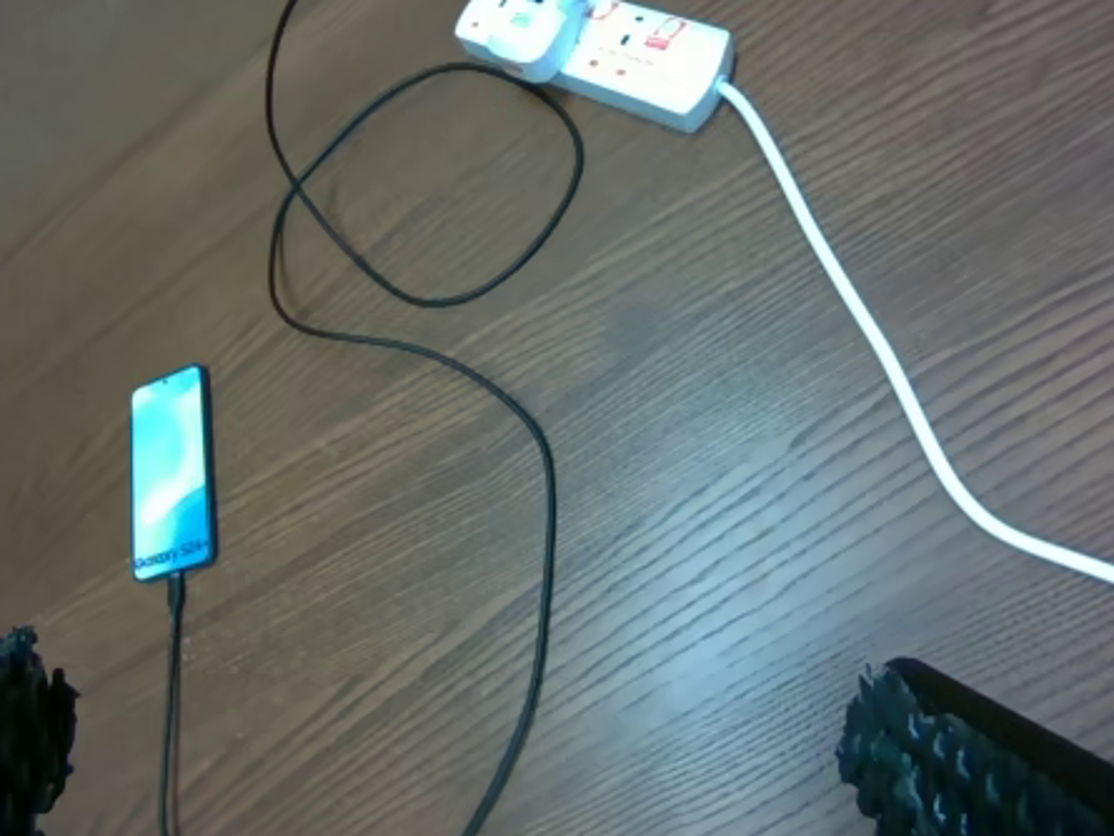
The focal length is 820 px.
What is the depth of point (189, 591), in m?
0.59
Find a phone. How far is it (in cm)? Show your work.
Location: (171, 406)
Endpoints: (171, 374), (175, 572)
Apparent size = sqrt((175 - 171)^2 + (572 - 374)^2) = 198 px
True size ≈ 15.6 cm
Distance = focal length * true size / apparent size = 820 * 15.6 / 198 = 64.6 cm
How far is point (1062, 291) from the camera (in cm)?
41.0
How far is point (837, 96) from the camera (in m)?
0.49
